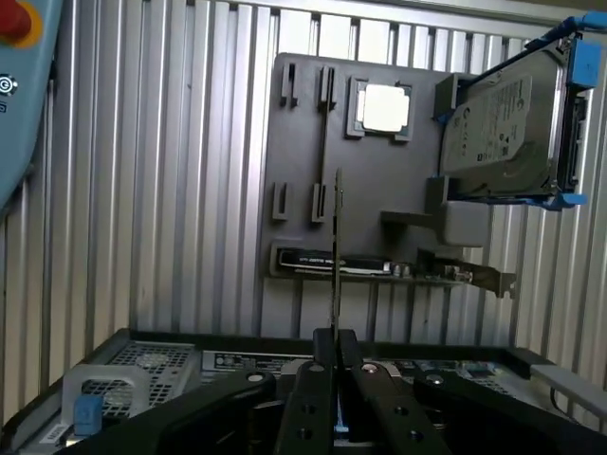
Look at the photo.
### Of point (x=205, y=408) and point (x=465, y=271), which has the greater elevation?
point (x=205, y=408)

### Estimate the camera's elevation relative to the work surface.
0.371 meters

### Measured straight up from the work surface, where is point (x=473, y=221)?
0.147 meters

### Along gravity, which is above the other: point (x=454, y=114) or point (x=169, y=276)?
point (x=454, y=114)

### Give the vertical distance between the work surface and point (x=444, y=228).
0.143 meters

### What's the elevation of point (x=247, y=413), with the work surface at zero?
0.276 meters

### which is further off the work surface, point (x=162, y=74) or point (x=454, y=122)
point (x=454, y=122)

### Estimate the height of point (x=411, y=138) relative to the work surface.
0.020 meters

